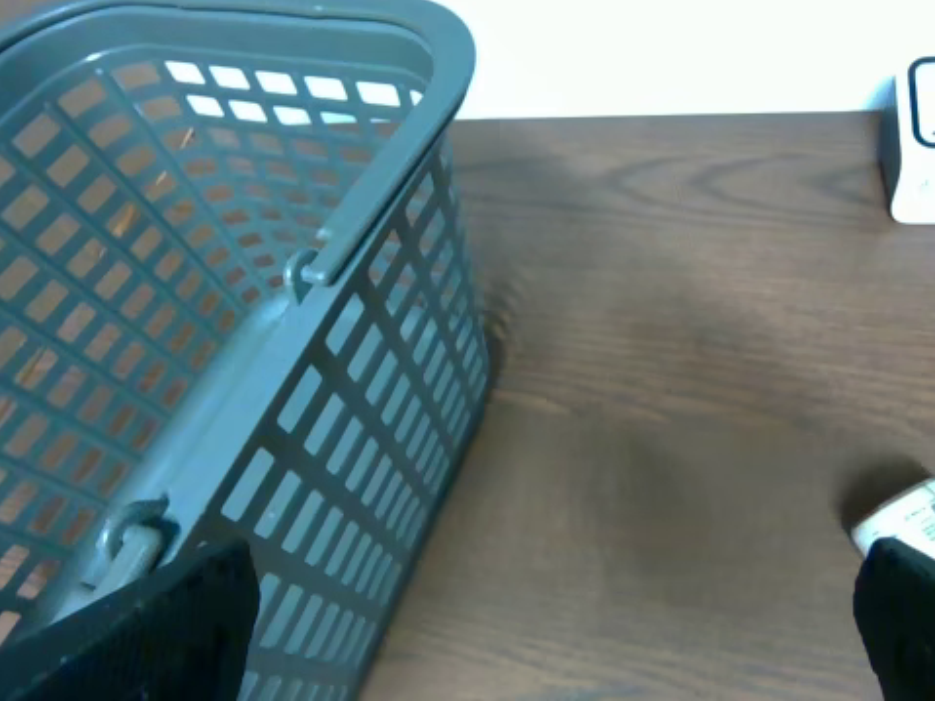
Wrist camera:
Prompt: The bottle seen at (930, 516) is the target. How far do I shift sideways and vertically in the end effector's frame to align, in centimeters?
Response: Right: 20.8 centimeters, then down: 16.2 centimeters.

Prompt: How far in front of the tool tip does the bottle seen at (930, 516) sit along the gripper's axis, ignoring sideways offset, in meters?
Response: 0.200 meters.

